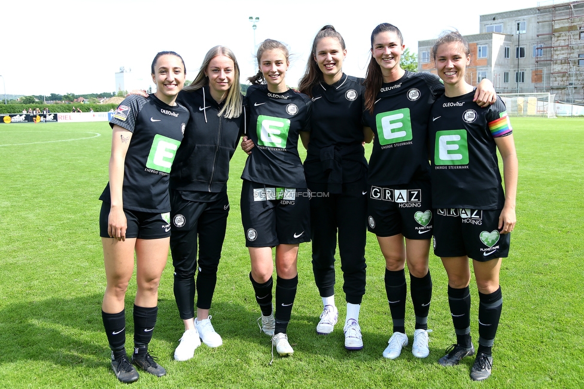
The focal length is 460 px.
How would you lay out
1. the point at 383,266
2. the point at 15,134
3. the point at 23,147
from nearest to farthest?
the point at 383,266
the point at 23,147
the point at 15,134

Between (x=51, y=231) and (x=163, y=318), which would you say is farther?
(x=51, y=231)

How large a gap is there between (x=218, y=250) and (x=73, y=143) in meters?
20.5

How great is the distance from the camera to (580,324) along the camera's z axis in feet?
13.0

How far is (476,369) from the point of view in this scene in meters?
3.30

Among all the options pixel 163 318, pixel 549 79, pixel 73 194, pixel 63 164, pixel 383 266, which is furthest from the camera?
pixel 549 79

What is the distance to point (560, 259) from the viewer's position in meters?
5.58

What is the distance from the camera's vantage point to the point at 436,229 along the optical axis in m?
3.36

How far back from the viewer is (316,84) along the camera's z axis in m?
3.97

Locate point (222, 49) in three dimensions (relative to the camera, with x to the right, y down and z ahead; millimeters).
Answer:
(-563, -1172, 3697)

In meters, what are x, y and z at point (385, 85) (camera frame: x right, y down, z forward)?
(0.74, -0.86, 3.61)

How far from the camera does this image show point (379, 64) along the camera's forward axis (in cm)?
359

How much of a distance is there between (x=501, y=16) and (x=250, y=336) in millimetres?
63350

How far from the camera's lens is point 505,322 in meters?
4.06

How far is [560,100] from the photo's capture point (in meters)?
51.9

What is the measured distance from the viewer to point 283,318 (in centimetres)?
384

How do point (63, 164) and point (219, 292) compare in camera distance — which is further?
point (63, 164)

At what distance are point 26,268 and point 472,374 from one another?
5.13 meters

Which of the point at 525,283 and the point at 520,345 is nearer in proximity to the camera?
the point at 520,345

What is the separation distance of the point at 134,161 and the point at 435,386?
2.63 metres

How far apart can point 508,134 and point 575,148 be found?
1568 cm

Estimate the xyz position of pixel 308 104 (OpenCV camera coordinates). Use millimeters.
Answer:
(138, -757, 3850)

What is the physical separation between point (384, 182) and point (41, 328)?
3.29 m
